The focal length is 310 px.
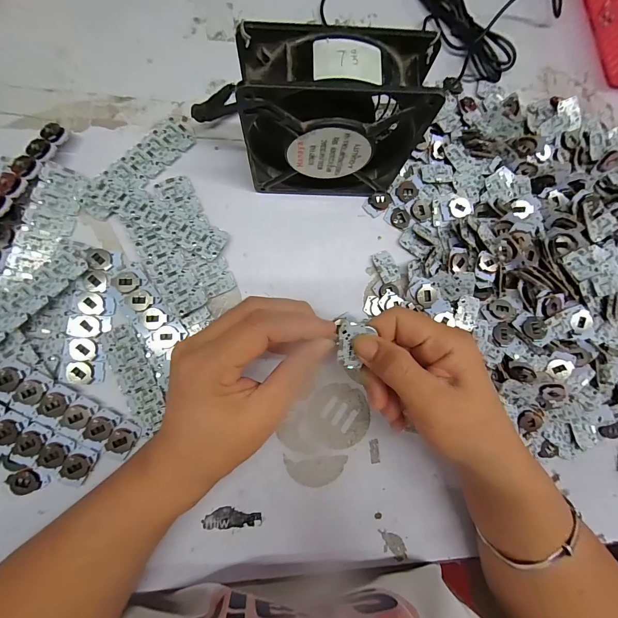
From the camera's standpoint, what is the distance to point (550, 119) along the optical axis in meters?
0.31

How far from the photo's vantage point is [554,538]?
0.20 m

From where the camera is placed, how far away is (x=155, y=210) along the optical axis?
259 mm

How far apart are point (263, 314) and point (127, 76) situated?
278 mm

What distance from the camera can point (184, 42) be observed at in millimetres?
287

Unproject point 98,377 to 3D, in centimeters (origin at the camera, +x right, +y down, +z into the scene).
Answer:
(-16.7, 5.5, 24.7)

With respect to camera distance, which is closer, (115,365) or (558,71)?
(115,365)

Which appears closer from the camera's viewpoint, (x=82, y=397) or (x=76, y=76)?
(x=82, y=397)

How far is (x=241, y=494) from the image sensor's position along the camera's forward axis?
254mm

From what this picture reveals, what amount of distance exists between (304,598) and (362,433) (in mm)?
116

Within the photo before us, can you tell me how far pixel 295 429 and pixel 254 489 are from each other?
5.7cm

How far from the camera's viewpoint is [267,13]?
30.8 centimetres

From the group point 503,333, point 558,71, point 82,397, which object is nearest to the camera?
point 82,397

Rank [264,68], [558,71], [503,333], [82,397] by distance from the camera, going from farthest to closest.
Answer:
[558,71]
[503,333]
[82,397]
[264,68]

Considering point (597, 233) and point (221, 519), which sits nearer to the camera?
point (221, 519)

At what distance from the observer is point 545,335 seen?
0.849ft

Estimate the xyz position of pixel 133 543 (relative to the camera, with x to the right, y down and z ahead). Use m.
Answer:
(-0.101, 0.136, 0.179)

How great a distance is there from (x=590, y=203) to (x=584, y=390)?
0.561ft

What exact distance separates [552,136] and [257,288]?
12.91 inches

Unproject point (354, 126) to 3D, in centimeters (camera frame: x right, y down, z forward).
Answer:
(3.0, -11.9, 20.2)

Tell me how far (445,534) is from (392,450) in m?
0.09

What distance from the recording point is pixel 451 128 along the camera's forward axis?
0.996 feet

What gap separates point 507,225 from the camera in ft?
0.90
